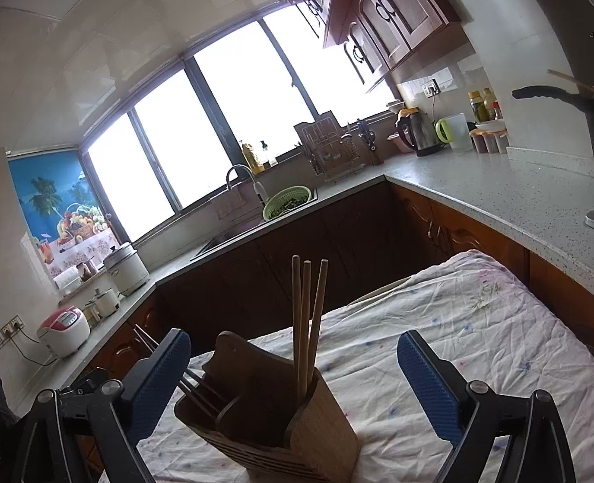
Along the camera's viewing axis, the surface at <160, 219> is 2138 mm out.
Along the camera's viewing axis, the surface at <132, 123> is 1849 mm out.
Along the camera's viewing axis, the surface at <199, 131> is 1907 mm out.
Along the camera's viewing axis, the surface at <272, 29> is 1621 mm out.
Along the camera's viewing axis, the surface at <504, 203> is 430 mm out.
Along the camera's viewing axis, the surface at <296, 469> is 168 mm out.
